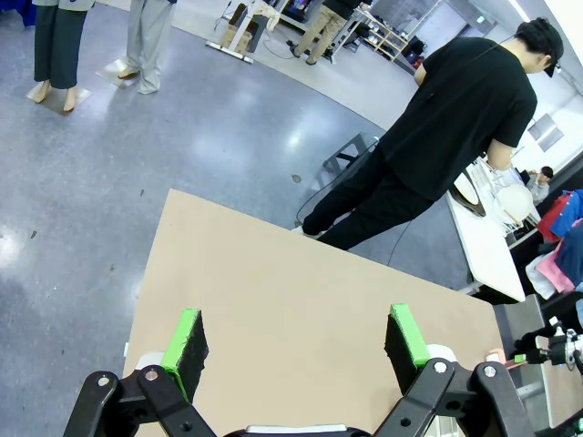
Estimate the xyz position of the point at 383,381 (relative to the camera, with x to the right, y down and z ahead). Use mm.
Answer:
(195, 333, 627)

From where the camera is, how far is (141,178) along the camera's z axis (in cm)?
153.5

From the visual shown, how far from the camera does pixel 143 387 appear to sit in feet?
0.275

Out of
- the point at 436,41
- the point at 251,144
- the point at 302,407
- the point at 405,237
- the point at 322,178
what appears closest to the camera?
the point at 302,407

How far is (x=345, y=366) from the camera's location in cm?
60.1

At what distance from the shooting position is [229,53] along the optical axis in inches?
104.51

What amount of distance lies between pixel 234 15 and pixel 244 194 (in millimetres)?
2227

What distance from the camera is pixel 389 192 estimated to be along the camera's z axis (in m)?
1.184

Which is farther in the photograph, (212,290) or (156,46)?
(156,46)

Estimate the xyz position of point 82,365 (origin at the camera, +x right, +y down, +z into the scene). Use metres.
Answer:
(-0.758, 0.516, 0.957)

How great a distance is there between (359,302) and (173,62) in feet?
7.653

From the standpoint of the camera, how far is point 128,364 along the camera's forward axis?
403 millimetres

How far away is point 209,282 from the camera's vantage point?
1.809ft

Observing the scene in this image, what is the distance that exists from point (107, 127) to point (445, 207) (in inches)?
133.74

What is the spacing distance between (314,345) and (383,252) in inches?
71.88

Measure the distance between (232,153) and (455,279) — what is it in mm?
2230

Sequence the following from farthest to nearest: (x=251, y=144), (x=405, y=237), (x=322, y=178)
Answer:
(x=405, y=237) > (x=322, y=178) > (x=251, y=144)

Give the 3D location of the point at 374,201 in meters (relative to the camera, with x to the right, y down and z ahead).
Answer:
(0.323, -0.085, 1.242)

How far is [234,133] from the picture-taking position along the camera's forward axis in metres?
2.107

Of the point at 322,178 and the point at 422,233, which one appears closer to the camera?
the point at 322,178

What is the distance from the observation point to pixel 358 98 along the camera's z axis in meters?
3.669

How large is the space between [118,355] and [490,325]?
137.1cm

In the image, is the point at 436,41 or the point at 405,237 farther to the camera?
the point at 436,41
